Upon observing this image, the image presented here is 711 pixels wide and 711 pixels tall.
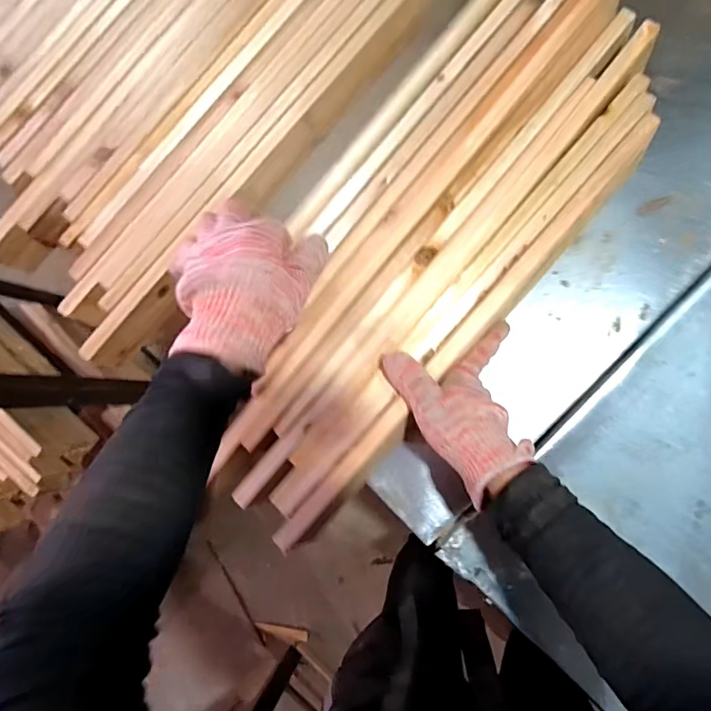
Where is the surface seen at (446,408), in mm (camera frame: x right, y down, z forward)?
(73, 42, 377)

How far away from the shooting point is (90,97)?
51.8cm

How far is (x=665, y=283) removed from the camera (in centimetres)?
45.1

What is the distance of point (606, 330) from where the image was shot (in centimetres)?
45.8

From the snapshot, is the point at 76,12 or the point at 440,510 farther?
the point at 76,12

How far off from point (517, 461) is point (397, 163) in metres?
0.29

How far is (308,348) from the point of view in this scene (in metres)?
0.45

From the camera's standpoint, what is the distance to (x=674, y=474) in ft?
1.43

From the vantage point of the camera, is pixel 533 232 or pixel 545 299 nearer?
pixel 533 232

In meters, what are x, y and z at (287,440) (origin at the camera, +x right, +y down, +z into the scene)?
(-0.060, 0.078, 0.447)

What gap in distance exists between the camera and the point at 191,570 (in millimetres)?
1253

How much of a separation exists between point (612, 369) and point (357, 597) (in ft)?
3.25

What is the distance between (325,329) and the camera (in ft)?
1.48

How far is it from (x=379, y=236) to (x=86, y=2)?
1.268ft

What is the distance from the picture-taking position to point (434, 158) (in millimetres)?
451

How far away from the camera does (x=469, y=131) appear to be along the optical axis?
0.45m

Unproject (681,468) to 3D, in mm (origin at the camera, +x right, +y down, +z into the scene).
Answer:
(312, 108, 435)

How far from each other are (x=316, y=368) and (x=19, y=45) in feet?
1.45

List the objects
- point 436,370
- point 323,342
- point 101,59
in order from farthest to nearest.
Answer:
point 101,59 > point 323,342 > point 436,370

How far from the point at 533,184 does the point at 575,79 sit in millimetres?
104

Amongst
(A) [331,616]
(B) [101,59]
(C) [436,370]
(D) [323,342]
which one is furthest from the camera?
(A) [331,616]

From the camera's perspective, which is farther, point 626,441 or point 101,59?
point 101,59

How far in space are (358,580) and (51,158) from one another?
1071mm
